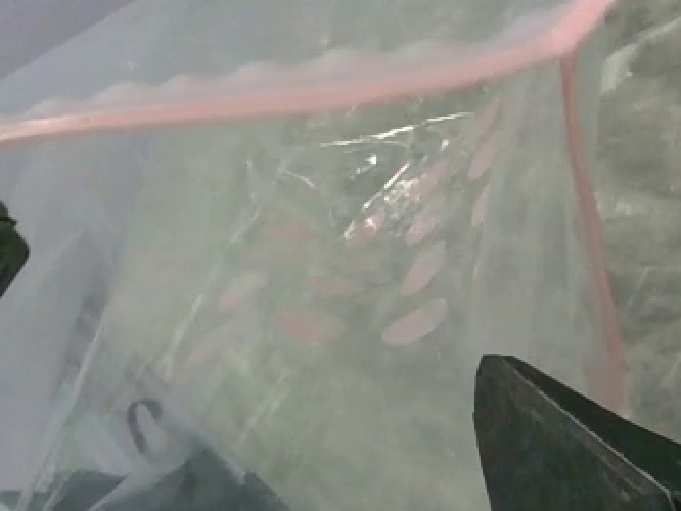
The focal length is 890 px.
Pixel column 647, row 23 vs pixel column 581, row 438: is the first one farther from the camera? Return a boolean.
True
How far from the camera would you say pixel column 630, row 160 is? Use meters.
0.361 meters
Could you estimate how far pixel column 667, row 246 is from the camera? Use meters.
0.343 meters
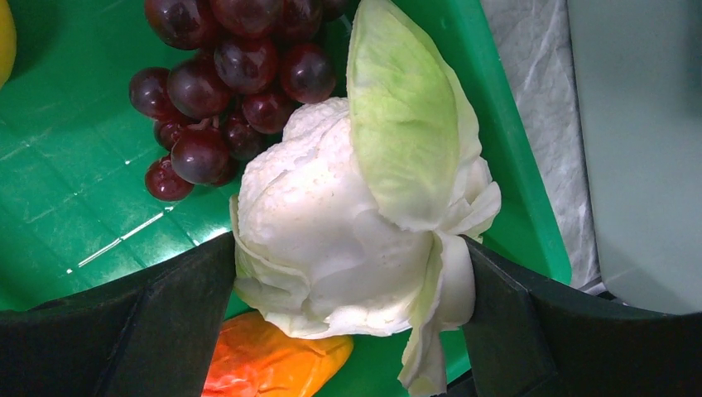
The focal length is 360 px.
Pixel column 286, row 296 vs pixel column 583, row 26: is the first one farther from the camera? Return a boolean.
False
How far from the camera would you say pixel column 610, row 335 is? Use meters.
0.054 meters
Could you estimate how far pixel column 323, row 234 is from the camera? Use meters.
0.112 meters
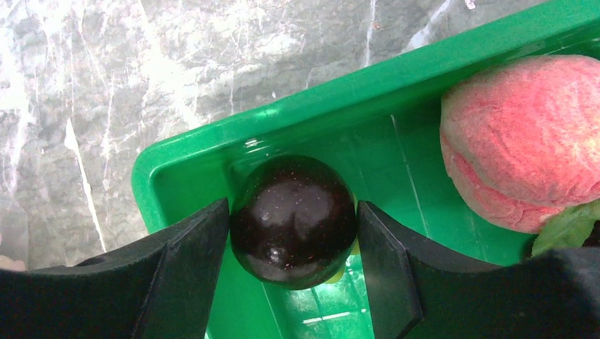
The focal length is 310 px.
Pixel column 136, row 231 vs pixel column 424, row 301: is the first one farther from the camera? Return a boolean.
True
How far from the camera would you say pixel column 347, row 122 is? Use meters.
0.171 meters
Could you estimate how far pixel column 267, row 203 is from the camera? Use meters.
0.125 meters
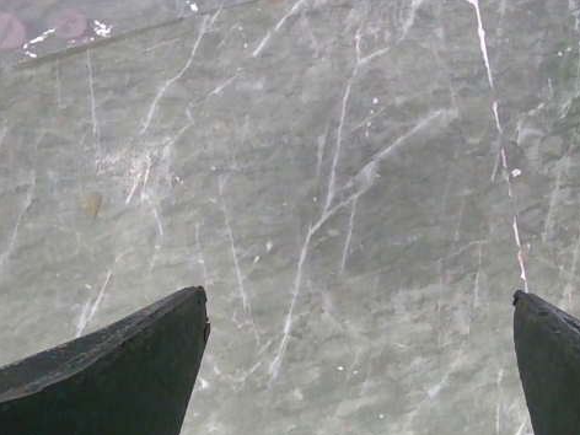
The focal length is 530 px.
Pixel column 340, row 26 vs pixel column 527, row 377: is the first one farther from the camera? Return a boolean.
True
How far from the camera would you say pixel column 540, row 380 is? Use meters.
0.114 meters
Could you estimate how far pixel column 266, row 280 is from the camera? Use meters.
0.391 meters
